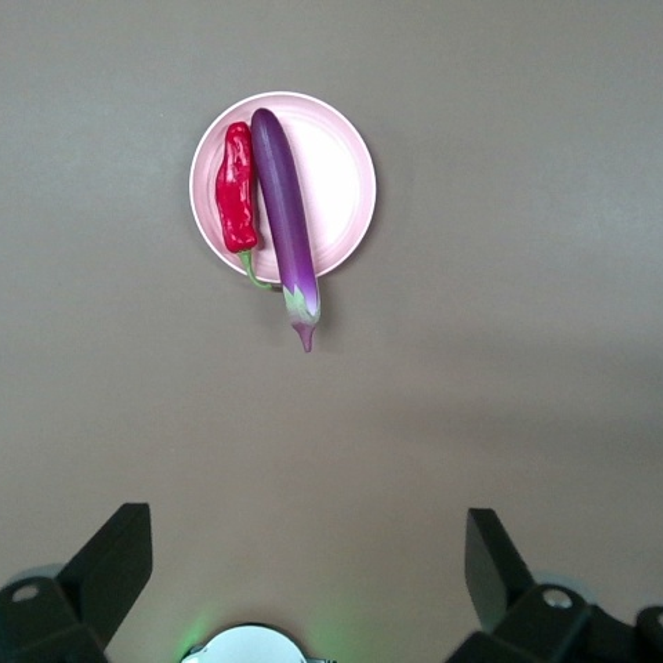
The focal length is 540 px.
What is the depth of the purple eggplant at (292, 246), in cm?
54.9
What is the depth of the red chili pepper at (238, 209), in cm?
55.8
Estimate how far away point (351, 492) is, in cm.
65.8
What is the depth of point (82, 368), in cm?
63.0
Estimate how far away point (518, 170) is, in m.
0.589
